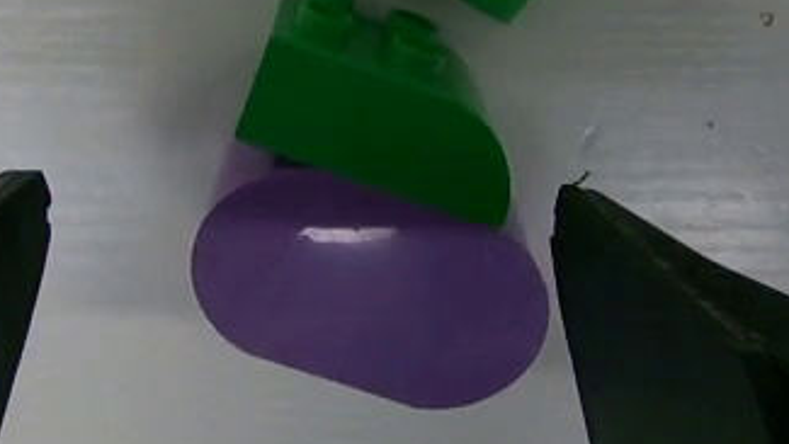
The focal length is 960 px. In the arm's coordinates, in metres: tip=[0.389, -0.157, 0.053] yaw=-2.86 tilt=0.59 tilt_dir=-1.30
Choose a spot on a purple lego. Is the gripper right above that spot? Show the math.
Purple lego: pixel (358, 287)
Where the gripper would land: (295, 184)
Offset right in the picture: about 0.010 m
Offset up in the picture: about -0.019 m
Picture right, in the arm's axes = (cos(yaw), sin(yaw)) = (cos(-2.86), sin(-2.86)) = (-0.961, -0.278)
Picture up, in the arm's axes = (-sin(yaw), cos(yaw)) = (0.278, -0.961)
Move = offset right * picture right + offset up * picture up = 0.010 * (-0.961, -0.278) + (-0.019) * (0.278, -0.961) = (-0.015, 0.015) m
Goal = tip + move = (0.389, -0.157) + (-0.015, 0.015) = (0.374, -0.142) m
Distance to move = sqrt((-0.015)^2 + 0.015^2) = 0.021 m
Lined up (within 0.02 m)? 0.021 >= 0.02, so no
